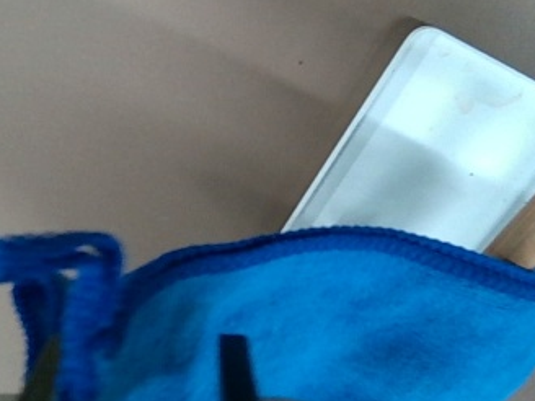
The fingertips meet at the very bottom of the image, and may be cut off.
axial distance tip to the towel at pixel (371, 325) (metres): 0.032
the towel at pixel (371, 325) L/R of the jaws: right
